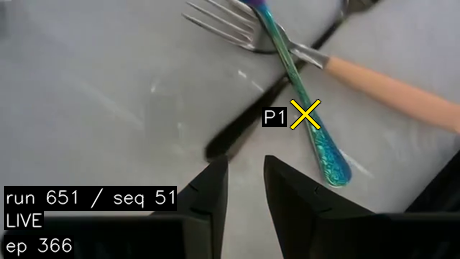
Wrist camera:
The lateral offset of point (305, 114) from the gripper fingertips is 44mm right.
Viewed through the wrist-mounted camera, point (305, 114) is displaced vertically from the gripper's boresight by 6mm up.
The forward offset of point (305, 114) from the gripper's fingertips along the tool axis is 64mm.
